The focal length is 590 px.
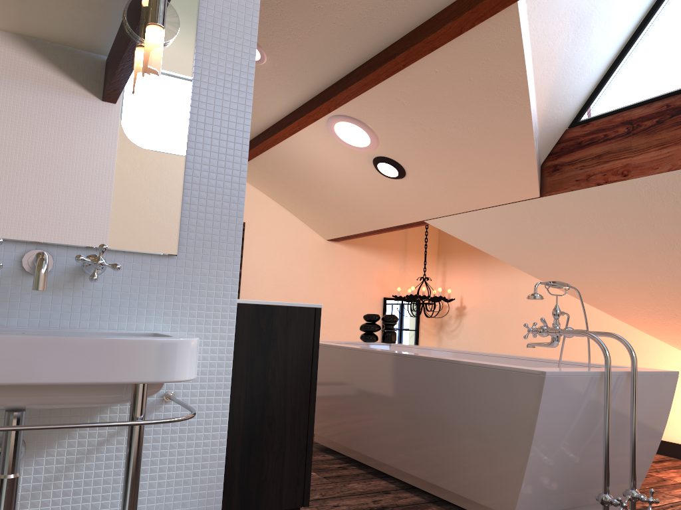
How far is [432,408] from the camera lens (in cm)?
263

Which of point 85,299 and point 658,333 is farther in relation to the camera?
point 658,333

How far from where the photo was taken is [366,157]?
3915 mm

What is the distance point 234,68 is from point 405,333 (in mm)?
4665

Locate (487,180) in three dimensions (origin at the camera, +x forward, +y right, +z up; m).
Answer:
(3.47, 0.86, 0.58)

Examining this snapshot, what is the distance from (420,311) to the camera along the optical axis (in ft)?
18.8

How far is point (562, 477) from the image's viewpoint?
2.28m

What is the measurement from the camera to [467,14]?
7.78 feet

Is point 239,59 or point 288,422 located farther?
point 288,422

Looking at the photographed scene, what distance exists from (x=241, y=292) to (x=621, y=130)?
3.29 meters

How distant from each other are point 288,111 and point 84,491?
2932 millimetres

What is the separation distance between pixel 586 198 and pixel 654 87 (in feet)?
2.00

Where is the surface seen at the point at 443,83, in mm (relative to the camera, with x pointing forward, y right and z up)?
(2916, 512, 967)

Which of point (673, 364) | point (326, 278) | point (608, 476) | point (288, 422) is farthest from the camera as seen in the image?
point (326, 278)

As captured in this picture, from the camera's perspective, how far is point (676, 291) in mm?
3036

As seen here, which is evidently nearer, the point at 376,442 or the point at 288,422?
the point at 288,422

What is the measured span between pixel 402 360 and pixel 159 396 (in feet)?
5.28

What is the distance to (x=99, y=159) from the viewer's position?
137 cm

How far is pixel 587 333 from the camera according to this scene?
2.30m

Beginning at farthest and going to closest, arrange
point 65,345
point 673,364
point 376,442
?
1. point 673,364
2. point 376,442
3. point 65,345

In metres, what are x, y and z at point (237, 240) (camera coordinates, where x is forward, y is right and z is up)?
(1.54, -0.27, 0.10)

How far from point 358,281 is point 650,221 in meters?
3.17

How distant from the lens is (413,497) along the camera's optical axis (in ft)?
8.99
